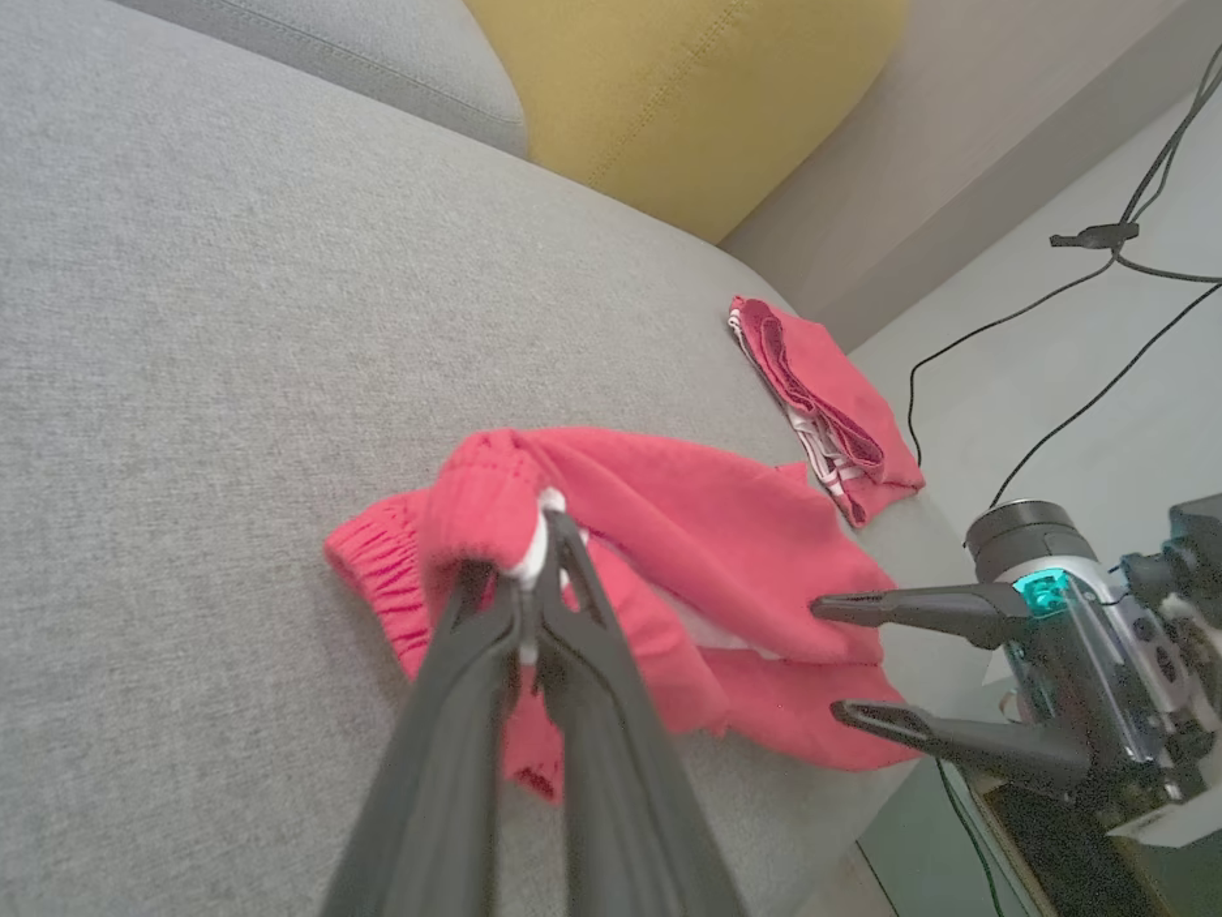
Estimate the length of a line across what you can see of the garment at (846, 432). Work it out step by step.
True size ≈ 16.9 cm
Endpoints: (777, 311), (888, 504)
Size in pixels = √((888 - 777)² + (504 - 311)²) = 223 px
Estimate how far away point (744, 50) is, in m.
0.608
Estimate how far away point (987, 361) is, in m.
0.928
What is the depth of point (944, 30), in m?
0.708
